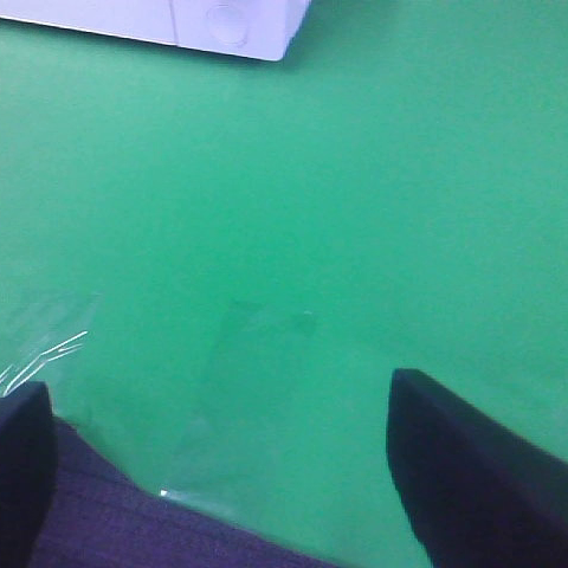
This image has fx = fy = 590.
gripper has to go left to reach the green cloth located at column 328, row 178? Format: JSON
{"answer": false}
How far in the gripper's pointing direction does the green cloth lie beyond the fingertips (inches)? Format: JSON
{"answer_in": 12.6}
